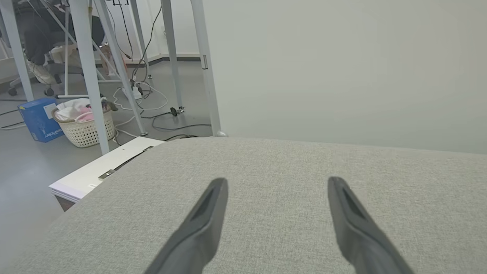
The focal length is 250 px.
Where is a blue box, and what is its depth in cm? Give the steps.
Position in the image: (37, 109)
Endpoints: (35, 100), (48, 141)
Span in pixels = √((48 − 35)² + (141 − 100)²) = 43 px
Real span ≈ 21.4 cm
Depth = focal length × real span ÷ span in pixels = 250 × 21.4 ÷ 43 = 124.4 cm
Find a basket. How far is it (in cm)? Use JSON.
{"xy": [81, 133], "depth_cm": 119.3}
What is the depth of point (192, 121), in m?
1.49
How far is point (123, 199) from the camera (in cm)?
32.3
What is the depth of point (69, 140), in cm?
123.6
